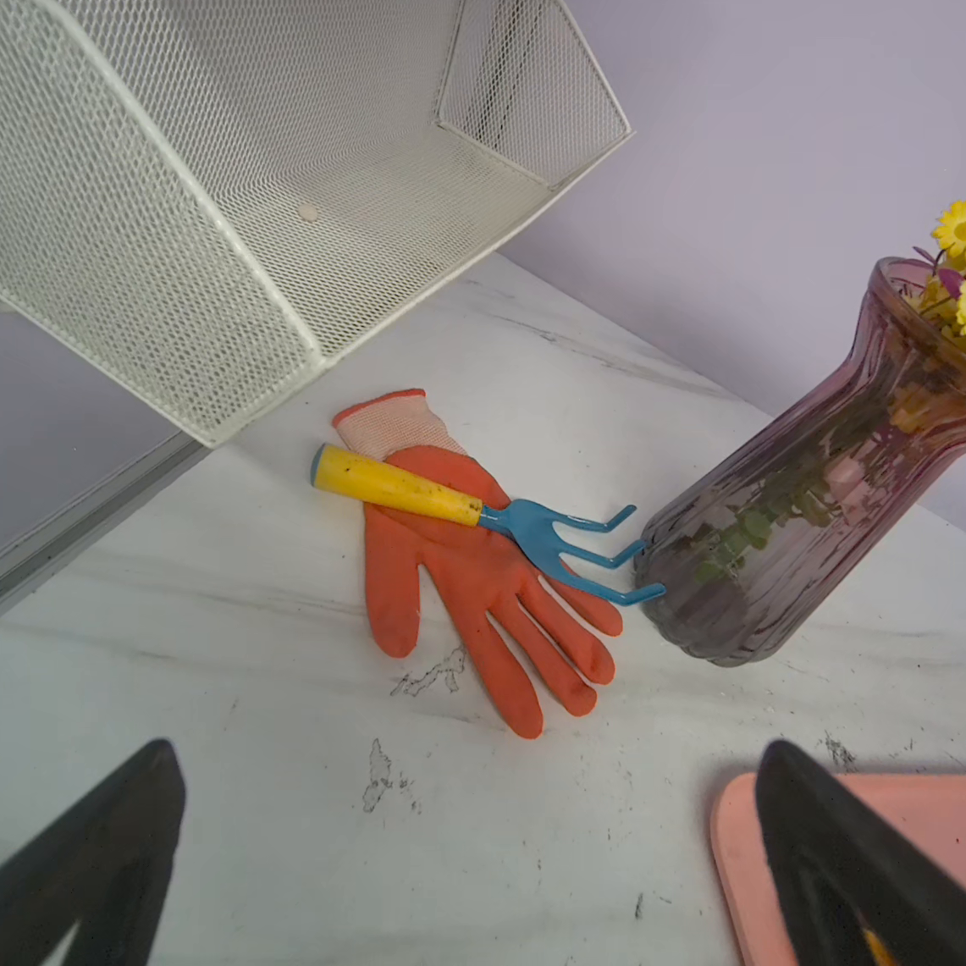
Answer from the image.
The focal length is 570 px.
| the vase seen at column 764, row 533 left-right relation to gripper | Right. |
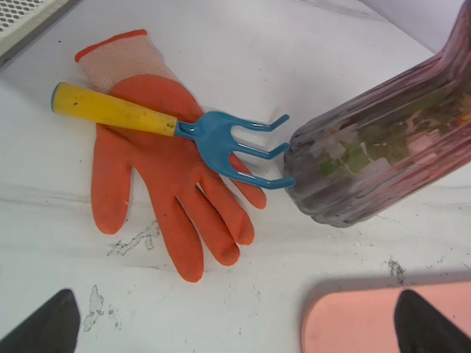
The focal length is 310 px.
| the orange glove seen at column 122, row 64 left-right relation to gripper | Left. |
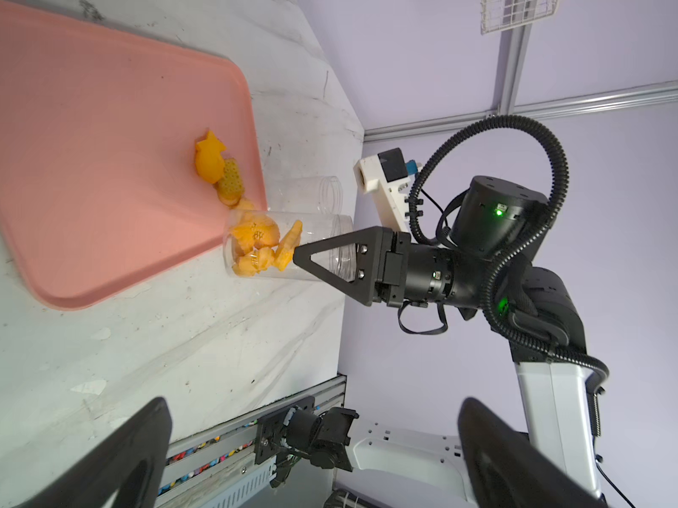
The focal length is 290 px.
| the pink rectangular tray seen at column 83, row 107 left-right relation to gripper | Left. |
